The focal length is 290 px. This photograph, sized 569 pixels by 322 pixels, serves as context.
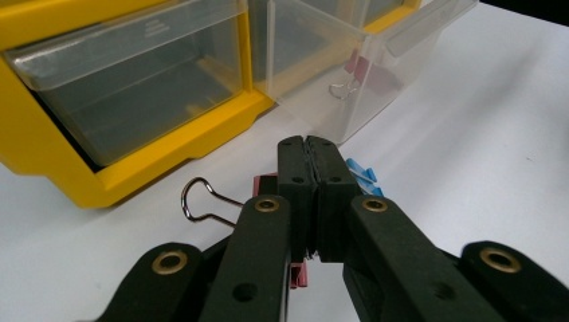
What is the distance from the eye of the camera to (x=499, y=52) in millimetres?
333

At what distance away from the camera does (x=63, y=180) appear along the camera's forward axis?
148 millimetres

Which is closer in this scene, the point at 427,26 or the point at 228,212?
the point at 427,26

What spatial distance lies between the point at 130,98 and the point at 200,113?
0.053 m

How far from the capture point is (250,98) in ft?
0.737

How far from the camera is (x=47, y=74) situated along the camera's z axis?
0.118 meters

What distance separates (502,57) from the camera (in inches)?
12.90

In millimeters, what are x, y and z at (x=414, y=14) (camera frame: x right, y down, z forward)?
(69, -79, 154)

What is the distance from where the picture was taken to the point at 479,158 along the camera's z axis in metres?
0.228

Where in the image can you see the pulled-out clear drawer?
(349, 67)

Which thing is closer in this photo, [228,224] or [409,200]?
[228,224]

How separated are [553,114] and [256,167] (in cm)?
27.7

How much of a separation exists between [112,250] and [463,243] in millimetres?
214

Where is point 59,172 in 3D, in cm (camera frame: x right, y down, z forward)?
(-11.3, 0.6, 14.5)

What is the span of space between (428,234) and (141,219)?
182mm

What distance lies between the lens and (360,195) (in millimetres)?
81

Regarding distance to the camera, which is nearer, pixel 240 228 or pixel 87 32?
pixel 240 228

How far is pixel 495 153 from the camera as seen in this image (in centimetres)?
23.2
